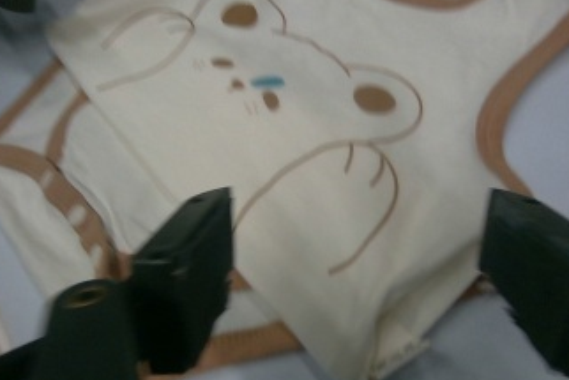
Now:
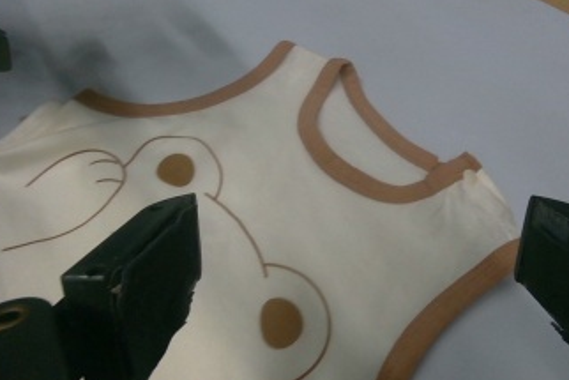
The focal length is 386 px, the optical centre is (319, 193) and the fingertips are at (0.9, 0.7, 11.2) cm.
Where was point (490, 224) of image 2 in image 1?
[556, 0]
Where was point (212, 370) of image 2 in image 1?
[321, 135]
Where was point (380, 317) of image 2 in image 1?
[465, 85]
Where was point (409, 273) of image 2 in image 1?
[484, 51]
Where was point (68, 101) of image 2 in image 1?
out of view
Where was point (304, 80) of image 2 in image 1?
out of view
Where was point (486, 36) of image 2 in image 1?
out of view
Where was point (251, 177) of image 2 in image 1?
[312, 10]
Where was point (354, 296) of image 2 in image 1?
[435, 76]
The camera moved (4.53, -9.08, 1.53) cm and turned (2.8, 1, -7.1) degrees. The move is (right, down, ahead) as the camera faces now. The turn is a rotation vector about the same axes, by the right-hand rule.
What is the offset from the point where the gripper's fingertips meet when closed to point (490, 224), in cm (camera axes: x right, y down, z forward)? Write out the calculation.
Same point in image 1: (556, 0)
Lens distortion: small
With the camera's turn undone = (556, 0) rotated by (-2.8, -1, 7.1) degrees = (562, 54)
Parallax in y = 54 - 224 = -170 px
Pixels from centre = 54 - 193 = -139 px
Depth = (focal length × move down - pixels from centre × move ahead) / parallax = (386 × (-9.08) - (-139) × 1.53) / (-170) = (-3504.88 - (-212.67)) / (-170) = -3292.21 / (-170) = 19.4 cm
Right of the camera = (x - centre x) × depth / focal length = (490 - 319) × 19.4 / 386 = 8.6 cm
Down from the camera = (y - centre y) × depth / focal length = (224 - 193) × 19.4 / 386 = 1.6 cm
Offset = (right, down, depth) - fingertips = (8.6, 1.6, 19.4) - (0.9, 0.7, 11.2) = (7.7, 0.9, 8.2) cm
Between the fingers? no
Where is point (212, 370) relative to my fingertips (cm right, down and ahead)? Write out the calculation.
Same point in image 1: (321, 135)
Lens distortion: small
With the camera's turn undone = (321, 135) rotated by (-2.8, -1, 7.1) degrees = (320, 154)
Parallax in y = 154 - 370 = -216 px
Pixels from centre = 154 - 193 = -39 px
Depth = (focal length × move down - pixels from centre × move ahead) / parallax = (386 × (-9.08) - (-39) × 1.53) / (-216) = (-3504.88 - (-59.67)) / (-216) = -3445.21 / (-216) = 16.0 cm
Right of the camera = (x - centre x) × depth / focal length = (212 - 319) × 16.0 / 386 = -4.4 cm
Down from the camera = (y - centre y) × depth / focal length = (370 - 193) × 16.0 / 386 = 7.3 cm
Offset = (right, down, depth) - fingertips = (-4.4, 7.3, 16.0) - (0.9, 0.7, 11.2) = (-5.3, 6.6, 4.8) cm
Between the fingers? no
